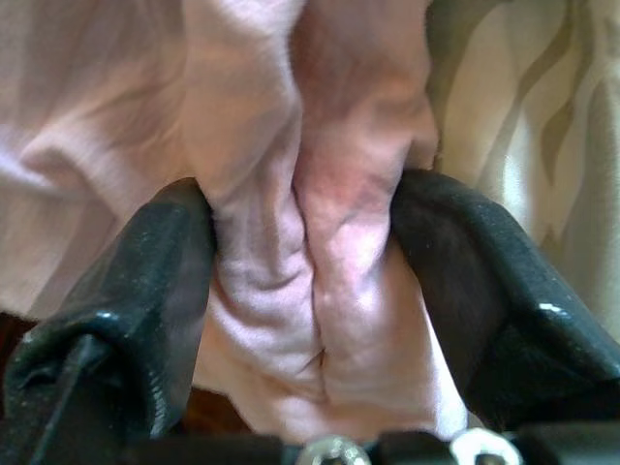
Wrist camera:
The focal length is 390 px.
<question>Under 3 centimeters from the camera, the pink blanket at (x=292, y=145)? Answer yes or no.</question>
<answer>no</answer>
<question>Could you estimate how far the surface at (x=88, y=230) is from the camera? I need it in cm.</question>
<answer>10.7 centimeters</answer>
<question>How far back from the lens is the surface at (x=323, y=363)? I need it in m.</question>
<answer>0.100 meters</answer>
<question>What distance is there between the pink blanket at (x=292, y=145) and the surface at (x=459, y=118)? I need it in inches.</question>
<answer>1.6 inches</answer>
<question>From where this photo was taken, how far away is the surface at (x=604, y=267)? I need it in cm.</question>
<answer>7.8 centimeters</answer>
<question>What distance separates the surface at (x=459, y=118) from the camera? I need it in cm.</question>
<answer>8.8 centimeters</answer>
